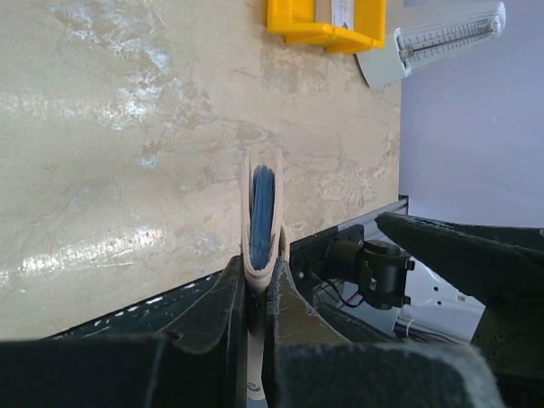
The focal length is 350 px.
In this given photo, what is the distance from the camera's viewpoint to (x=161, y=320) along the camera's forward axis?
0.265 ft

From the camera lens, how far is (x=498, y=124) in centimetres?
61.8

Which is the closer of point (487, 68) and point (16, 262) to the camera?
point (16, 262)

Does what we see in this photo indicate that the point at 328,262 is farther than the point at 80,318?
Yes

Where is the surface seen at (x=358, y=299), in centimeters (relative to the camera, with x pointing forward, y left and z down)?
(66.0, -16.5, 18.2)

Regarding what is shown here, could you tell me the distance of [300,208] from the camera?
52.3cm

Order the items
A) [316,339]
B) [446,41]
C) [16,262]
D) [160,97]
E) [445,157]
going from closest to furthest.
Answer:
[316,339] < [16,262] < [160,97] < [446,41] < [445,157]

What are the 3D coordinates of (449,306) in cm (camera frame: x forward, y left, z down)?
(43.6, -22.7, 13.1)

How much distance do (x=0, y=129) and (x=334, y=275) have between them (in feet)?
1.480

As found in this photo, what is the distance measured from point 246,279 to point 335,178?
19.05 inches

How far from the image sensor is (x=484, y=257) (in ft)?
0.531

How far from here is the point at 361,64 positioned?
1.899 ft

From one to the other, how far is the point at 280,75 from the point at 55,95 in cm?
27.0

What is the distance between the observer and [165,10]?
343 millimetres

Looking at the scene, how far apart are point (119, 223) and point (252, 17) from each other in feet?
0.933

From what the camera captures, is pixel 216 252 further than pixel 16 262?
Yes

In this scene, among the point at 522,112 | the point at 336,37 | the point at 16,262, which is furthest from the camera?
the point at 522,112

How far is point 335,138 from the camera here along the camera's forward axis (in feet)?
1.859

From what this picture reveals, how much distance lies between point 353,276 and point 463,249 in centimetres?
36.9

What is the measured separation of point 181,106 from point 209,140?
0.049 meters

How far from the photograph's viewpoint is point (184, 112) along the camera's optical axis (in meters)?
0.370

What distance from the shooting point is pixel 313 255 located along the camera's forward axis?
0.543 m

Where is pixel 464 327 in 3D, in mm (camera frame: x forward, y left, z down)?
(711, -402, 259)
